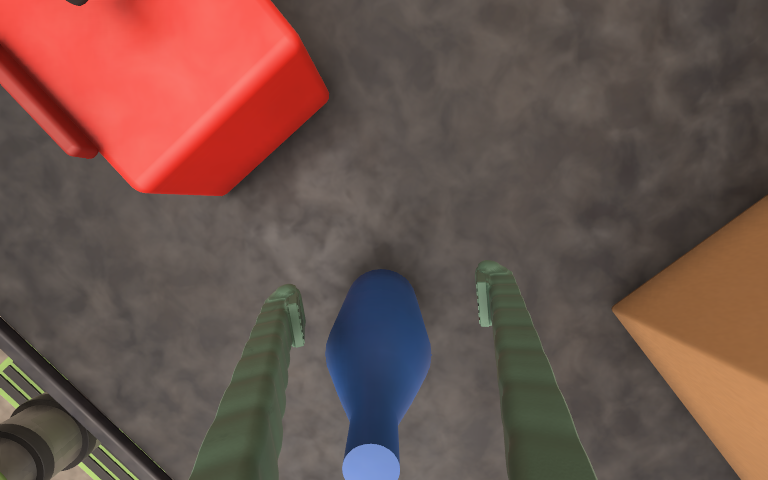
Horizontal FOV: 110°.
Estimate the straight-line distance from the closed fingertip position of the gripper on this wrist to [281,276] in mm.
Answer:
179

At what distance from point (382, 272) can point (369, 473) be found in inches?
8.22

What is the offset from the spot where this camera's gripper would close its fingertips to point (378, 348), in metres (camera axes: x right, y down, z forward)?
(-0.008, 0.029, -0.040)

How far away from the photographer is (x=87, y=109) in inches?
8.17

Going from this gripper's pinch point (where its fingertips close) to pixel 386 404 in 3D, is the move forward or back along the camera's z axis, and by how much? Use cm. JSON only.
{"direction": "back", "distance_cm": 7.0}

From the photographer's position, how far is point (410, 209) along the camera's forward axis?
0.33 meters

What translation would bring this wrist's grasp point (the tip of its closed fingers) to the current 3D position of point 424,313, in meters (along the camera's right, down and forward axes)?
(0.048, 0.048, 0.122)

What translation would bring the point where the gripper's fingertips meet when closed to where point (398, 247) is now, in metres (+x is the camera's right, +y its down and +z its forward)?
(0.014, -0.037, 0.111)

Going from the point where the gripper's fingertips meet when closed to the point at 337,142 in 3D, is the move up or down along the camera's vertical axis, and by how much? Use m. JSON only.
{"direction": "up", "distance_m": 0.162}

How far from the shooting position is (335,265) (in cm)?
34.4

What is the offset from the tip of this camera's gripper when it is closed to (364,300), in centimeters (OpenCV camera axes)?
(-2.1, 0.7, 1.0)

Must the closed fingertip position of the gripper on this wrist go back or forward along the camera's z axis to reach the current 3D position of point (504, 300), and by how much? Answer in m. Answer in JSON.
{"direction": "back", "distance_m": 0.075}

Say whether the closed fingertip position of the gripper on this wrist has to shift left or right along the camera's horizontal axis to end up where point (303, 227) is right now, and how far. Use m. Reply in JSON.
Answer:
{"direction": "left", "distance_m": 0.103}

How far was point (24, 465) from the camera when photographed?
47.1 centimetres

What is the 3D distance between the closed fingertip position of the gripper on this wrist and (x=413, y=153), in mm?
179

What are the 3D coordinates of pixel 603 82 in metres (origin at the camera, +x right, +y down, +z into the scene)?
(0.250, -0.179, 0.311)

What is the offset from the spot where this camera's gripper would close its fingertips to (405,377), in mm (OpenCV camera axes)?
(10, 45, -48)

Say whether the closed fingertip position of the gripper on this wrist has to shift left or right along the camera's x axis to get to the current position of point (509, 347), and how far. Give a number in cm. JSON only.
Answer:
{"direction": "right", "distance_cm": 4.7}

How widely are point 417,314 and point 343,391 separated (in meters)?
0.09

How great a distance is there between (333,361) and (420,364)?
6.5 cm
